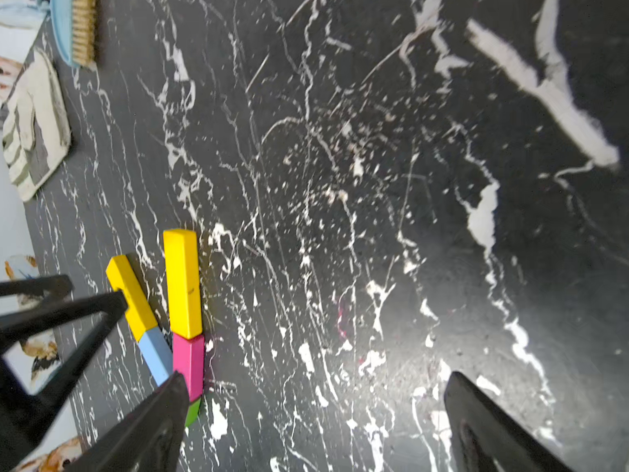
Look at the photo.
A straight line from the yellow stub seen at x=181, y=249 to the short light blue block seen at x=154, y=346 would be 12.1 centimetres long.
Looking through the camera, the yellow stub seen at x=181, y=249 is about 23.8 centimetres away.
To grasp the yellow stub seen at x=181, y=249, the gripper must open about 3.1 centimetres.
